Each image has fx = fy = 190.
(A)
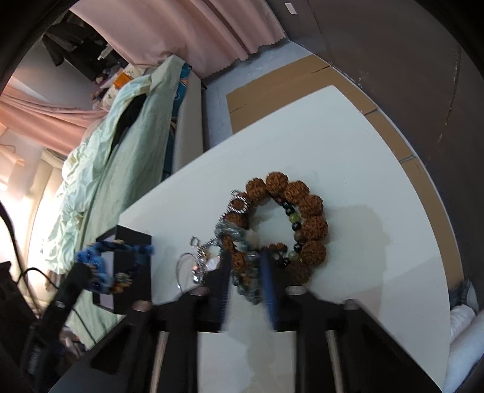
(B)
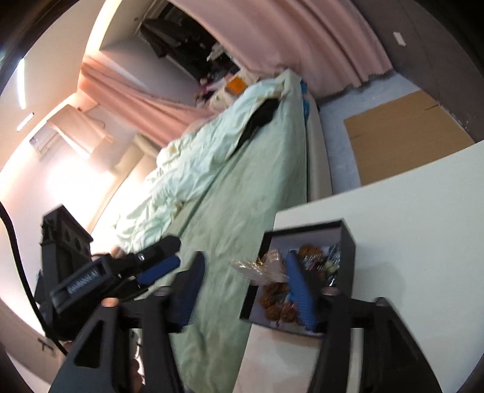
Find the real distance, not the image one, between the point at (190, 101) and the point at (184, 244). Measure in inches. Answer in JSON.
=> {"result_in": 77.8}
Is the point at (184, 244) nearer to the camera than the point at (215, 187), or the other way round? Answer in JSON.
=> {"result": "point at (184, 244)"}
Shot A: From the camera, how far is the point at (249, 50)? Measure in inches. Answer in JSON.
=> {"result_in": 40.9}
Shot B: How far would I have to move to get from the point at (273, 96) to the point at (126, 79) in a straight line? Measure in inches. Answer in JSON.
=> {"result_in": 73.9}
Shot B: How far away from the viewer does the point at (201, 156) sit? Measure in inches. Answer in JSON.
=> {"result_in": 32.8}
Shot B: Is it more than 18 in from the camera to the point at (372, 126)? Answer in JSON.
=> {"result": true}
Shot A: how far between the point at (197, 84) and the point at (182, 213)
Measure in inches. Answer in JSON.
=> {"result_in": 49.7}
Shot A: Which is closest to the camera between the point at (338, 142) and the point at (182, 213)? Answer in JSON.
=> {"result": "point at (338, 142)"}
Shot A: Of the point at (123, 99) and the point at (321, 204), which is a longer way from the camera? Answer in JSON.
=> {"result": "point at (123, 99)"}
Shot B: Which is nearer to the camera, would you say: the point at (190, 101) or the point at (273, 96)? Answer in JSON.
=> {"result": "point at (273, 96)"}
